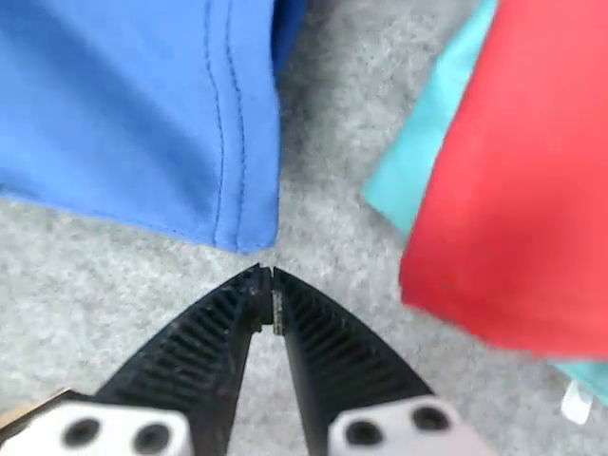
please estimate depth for the spot at (x=301, y=211)
A: 79 millimeters
B: 291 millimeters
C: 152 millimeters
=> C
Which one is deeper in the image, the spot at (x=345, y=430) or the spot at (x=339, y=74)?
A: the spot at (x=345, y=430)
B: the spot at (x=339, y=74)
=> B
Nearer to camera: the spot at (x=326, y=412), or the spot at (x=62, y=166)?
A: the spot at (x=326, y=412)
B: the spot at (x=62, y=166)
=> A
From where this photo was taken, how far away is the spot at (x=442, y=193)?
A: 265 millimeters
B: 458 millimeters
C: 89 millimeters
D: 154 millimeters
=> C
I need the actual distance from the spot at (x=62, y=166) to the spot at (x=398, y=399), not the on-screen one.
A: 553 millimeters
B: 334 millimeters
C: 122 millimeters
D: 202 millimeters
=> C
What's the z-distance of the spot at (x=398, y=399) from the camera?
A: 51 millimeters
B: 83 millimeters
=> B
